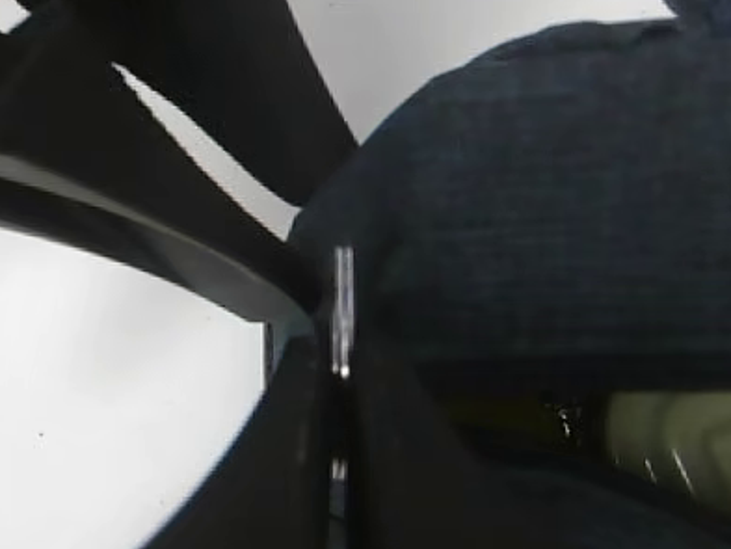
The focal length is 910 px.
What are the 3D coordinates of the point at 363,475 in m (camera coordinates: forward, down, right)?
(0.091, 0.019, 0.000)

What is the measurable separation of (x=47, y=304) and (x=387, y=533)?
247mm

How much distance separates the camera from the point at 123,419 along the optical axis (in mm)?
291

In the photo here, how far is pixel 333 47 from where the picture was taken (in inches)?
13.49

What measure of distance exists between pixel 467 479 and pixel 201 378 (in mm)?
221

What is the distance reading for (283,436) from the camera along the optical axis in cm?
9.1

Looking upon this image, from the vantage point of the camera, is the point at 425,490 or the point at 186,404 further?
the point at 186,404

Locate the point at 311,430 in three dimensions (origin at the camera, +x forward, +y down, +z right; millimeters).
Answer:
(93, 16, -5)

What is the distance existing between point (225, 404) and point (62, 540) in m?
0.06

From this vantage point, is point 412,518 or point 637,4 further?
point 637,4

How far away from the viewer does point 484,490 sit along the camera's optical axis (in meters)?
0.08

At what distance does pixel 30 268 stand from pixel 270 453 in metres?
0.24

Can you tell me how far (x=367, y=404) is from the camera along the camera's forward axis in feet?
0.32

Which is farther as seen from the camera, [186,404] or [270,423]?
[186,404]

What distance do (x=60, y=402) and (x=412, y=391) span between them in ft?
0.71

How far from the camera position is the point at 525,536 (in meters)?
0.08

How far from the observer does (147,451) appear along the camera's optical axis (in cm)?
28.8

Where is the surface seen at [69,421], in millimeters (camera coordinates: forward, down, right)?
(289, 46, -92)

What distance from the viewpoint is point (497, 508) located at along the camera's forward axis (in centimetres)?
8.1

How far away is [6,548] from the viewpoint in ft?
0.91
